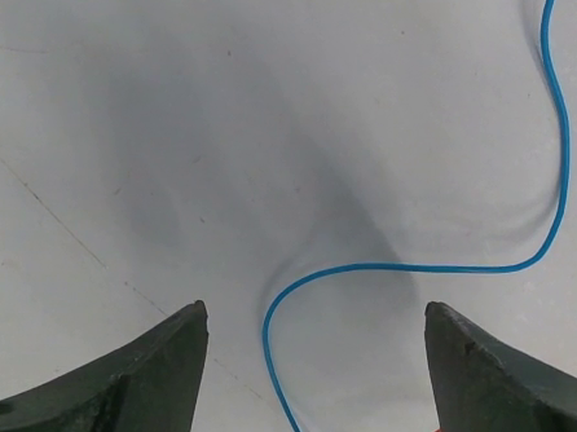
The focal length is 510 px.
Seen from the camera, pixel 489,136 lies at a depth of 14.2 cm.
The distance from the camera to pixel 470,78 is 13.9 cm.
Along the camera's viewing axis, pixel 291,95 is 14.9 cm out.
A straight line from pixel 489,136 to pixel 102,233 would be 12.5 cm long.
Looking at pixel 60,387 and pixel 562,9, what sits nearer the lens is pixel 60,387.
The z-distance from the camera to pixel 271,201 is 15.8 cm.
